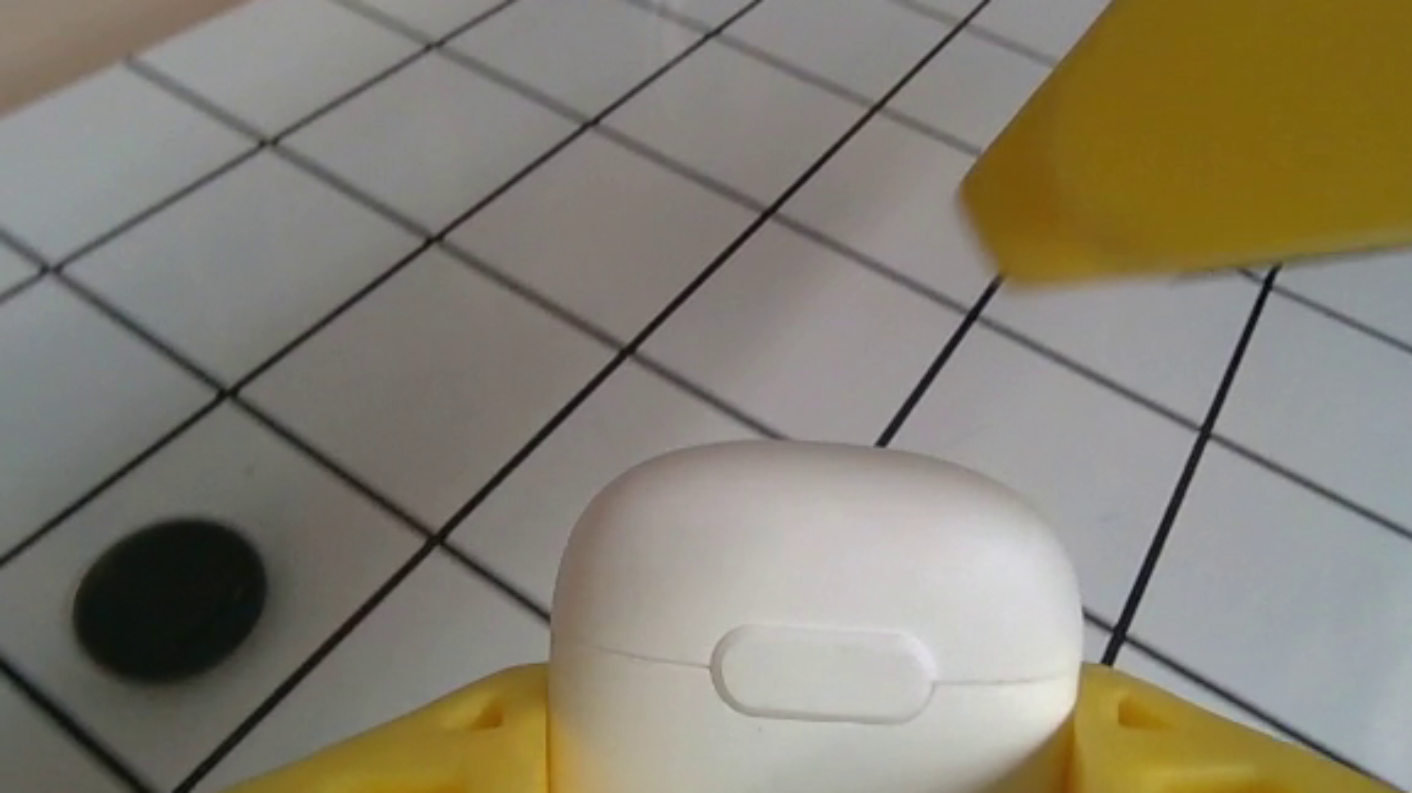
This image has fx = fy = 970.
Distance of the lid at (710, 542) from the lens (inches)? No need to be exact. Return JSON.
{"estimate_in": 3}
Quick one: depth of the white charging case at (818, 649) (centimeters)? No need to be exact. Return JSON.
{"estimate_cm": 7}
